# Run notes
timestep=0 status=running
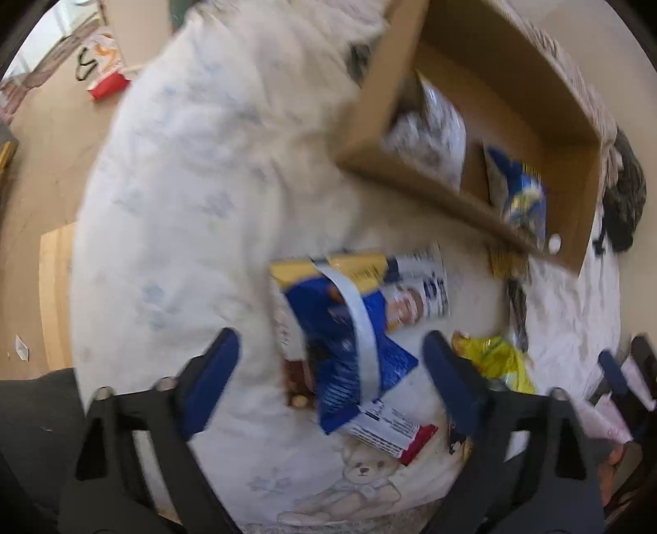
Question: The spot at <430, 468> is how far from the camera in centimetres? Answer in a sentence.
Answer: Measured from the camera, the spot at <430, 468> is 16.7cm away.

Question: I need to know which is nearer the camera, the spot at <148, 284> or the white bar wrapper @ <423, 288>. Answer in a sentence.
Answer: From the camera's viewpoint, the closer of the spot at <148, 284> and the white bar wrapper @ <423, 288> is the spot at <148, 284>.

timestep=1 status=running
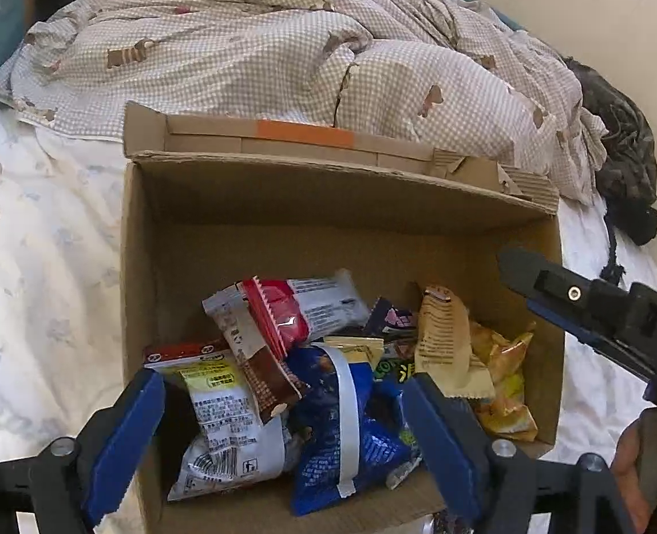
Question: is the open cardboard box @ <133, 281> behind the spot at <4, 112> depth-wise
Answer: No.

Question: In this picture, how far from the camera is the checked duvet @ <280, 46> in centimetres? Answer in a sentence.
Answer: Looking through the camera, the checked duvet @ <280, 46> is about 37.3cm away.

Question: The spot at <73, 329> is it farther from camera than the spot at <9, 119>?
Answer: No.

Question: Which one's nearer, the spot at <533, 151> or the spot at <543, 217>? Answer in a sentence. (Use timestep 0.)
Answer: Out of the spot at <533, 151> and the spot at <543, 217>, closest to the camera is the spot at <543, 217>.

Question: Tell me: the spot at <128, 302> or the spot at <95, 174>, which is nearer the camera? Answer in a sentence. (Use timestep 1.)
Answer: The nearer to the camera, of the spot at <128, 302> and the spot at <95, 174>, is the spot at <128, 302>.

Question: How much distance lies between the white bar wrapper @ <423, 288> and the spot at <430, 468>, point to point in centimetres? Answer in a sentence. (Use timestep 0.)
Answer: The straight-line distance between the white bar wrapper @ <423, 288> and the spot at <430, 468> is 17.9cm.

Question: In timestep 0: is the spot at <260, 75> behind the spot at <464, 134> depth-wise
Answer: Yes.

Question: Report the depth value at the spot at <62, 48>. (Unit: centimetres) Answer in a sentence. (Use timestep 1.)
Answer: The scene depth at the spot at <62, 48> is 35.4cm.

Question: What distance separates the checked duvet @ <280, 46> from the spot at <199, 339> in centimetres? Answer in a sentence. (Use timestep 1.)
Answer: Measured in 3D, the distance from the checked duvet @ <280, 46> to the spot at <199, 339> is 36.0cm.

